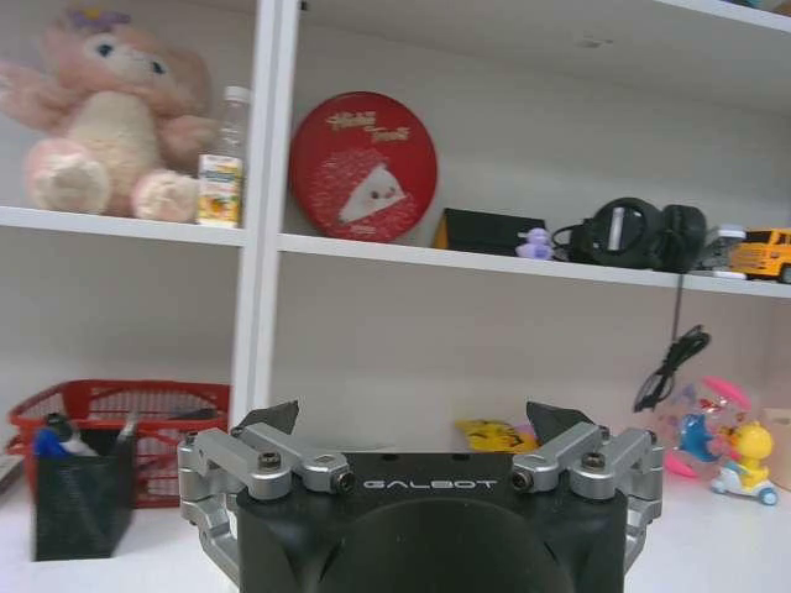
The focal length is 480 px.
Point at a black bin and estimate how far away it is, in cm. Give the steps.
Position in the image: (83, 493)
Endpoints: (84, 431), (84, 557)
Size in pixels = 557 - 431 = 126 px
True size ≈ 12.5 cm
Depth = focal length × true size / size in pixels = 480 × 12.5 / 126 = 47.6 cm
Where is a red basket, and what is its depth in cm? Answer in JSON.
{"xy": [94, 402], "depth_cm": 68.1}
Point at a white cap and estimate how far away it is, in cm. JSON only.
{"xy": [235, 93], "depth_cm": 57.8}
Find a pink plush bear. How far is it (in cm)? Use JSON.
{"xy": [121, 104], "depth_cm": 55.5}
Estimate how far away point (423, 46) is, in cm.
73.2
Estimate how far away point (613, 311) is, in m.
0.852
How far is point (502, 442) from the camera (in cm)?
71.5
